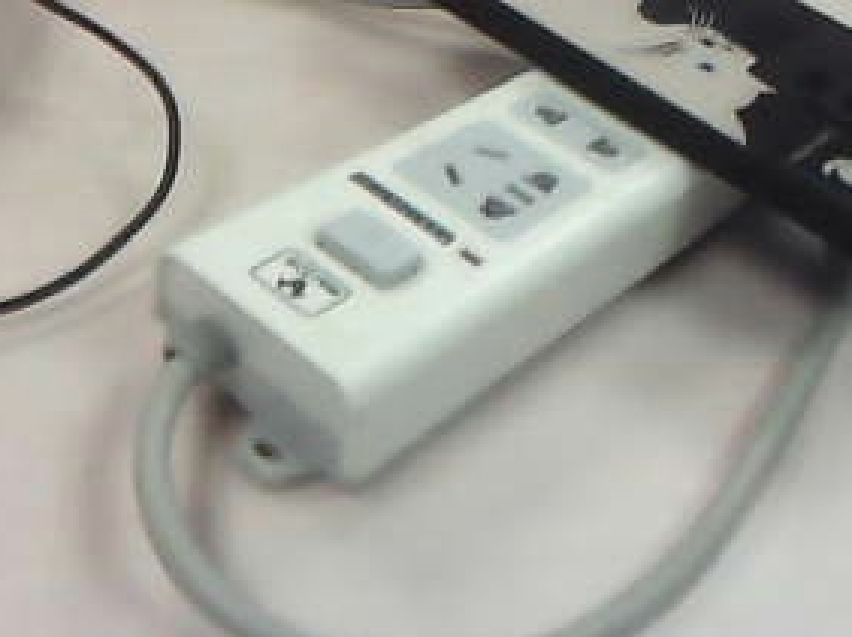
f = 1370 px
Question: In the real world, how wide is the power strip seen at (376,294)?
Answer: 6.0 cm

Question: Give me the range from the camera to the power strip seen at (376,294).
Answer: 27.6 cm

